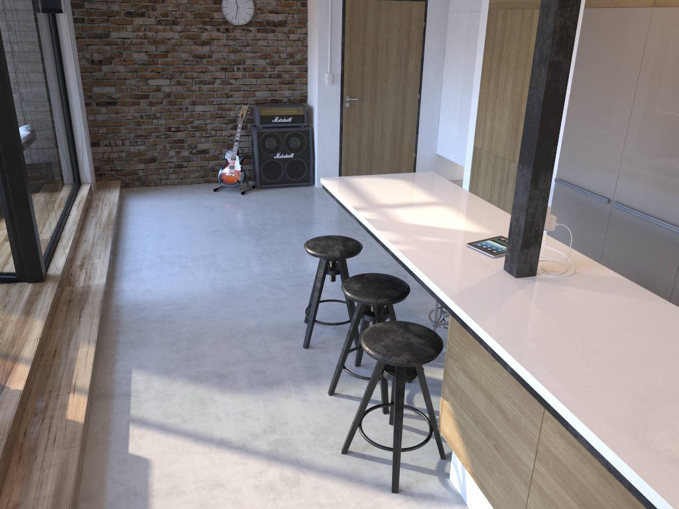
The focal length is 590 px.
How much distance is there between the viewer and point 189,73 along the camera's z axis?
6630mm

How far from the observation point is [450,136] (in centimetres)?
698

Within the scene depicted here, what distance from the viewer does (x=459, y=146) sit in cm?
679

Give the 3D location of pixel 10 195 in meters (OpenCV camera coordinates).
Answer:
(-2.08, -0.43, 3.72)

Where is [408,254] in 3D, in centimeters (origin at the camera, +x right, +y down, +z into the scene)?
(32, -4, 268)

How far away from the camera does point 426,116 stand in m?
7.16

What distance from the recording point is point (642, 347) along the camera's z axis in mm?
1946

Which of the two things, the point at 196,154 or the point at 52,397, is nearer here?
the point at 52,397

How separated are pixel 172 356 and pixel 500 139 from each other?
322 centimetres

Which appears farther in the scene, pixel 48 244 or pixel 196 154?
pixel 196 154

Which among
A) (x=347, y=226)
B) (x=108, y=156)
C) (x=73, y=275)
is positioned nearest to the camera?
(x=73, y=275)

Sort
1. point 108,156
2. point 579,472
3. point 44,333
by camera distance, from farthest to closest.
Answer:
point 108,156 → point 44,333 → point 579,472

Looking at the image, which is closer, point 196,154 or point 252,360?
point 252,360

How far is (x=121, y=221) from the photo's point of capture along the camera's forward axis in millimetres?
5809

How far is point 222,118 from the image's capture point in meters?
6.92

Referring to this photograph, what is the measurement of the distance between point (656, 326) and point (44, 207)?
413 centimetres

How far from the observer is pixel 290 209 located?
6268 millimetres

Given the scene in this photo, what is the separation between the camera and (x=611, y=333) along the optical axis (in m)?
2.03

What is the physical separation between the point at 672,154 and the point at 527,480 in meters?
2.35

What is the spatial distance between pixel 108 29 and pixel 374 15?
9.42 ft

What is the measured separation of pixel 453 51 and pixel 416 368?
16.9 feet

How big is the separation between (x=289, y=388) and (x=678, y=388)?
2.01m

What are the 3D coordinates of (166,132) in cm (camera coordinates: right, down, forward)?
(-200, -152, 680)
